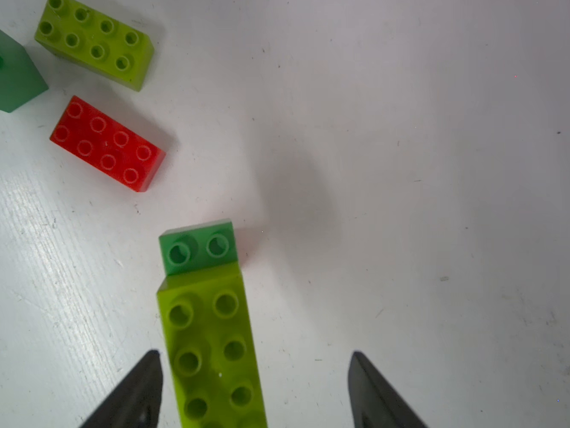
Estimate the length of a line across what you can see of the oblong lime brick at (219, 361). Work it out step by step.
True size ≈ 3.0 cm
Edges: (172, 371), (255, 355)
Size in pixels = √((255 − 172)² + (371 − 355)²) = 85 px
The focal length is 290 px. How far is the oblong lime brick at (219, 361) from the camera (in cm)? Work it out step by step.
Depth = focal length × true size / size in pixels = 290 × 3.0 / 85 = 10.2 cm
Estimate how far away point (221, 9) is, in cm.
21.3
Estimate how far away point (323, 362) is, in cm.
23.5
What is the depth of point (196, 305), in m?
0.105
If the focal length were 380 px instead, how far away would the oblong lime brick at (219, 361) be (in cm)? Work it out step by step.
Depth = focal length × true size / size in pixels = 380 × 3.0 / 85 = 13.4 cm
